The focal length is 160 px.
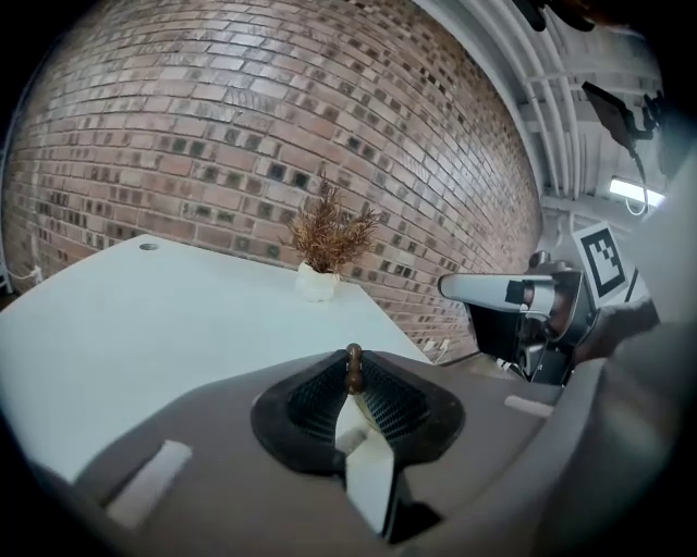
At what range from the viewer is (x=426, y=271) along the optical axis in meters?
0.81

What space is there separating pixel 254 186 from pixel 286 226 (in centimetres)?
15.7

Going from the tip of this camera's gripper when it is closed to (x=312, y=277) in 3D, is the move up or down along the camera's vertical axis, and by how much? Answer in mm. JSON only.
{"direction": "up", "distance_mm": 49}

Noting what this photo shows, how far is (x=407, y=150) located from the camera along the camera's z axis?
524mm

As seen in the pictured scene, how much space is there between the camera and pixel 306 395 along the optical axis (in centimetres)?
6.1

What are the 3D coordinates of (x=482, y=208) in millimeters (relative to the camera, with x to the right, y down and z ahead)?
(827, -422, 817)

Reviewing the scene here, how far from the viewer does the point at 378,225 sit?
60.7 centimetres

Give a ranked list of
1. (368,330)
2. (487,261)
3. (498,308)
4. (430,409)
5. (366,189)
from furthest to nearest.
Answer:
(487,261), (366,189), (368,330), (498,308), (430,409)

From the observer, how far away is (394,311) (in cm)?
82.9

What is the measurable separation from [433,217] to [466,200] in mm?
282

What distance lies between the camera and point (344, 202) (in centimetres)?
52.6

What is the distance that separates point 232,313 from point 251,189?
0.36 m

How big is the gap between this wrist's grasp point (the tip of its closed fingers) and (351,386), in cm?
2.5

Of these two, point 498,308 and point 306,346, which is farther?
point 306,346

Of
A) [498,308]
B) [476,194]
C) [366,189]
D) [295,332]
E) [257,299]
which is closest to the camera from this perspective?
[498,308]

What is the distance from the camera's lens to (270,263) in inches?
20.09

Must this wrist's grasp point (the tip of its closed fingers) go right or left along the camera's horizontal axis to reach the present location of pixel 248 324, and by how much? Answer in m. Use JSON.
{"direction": "left", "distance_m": 0.180}

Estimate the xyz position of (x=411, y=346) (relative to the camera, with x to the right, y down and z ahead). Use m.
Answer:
(0.152, 0.176, 0.377)

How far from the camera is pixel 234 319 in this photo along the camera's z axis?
242 mm

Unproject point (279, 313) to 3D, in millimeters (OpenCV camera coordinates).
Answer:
(-142, 76, 310)

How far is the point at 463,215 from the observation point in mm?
769

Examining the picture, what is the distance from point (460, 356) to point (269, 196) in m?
2.33

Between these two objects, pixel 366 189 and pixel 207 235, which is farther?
pixel 366 189

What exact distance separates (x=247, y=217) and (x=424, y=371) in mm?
545

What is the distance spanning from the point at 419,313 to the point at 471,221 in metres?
0.63

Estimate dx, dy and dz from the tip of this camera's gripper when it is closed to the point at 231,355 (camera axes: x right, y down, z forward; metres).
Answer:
(-0.169, 0.054, 0.072)

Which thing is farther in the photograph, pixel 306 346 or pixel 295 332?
pixel 295 332
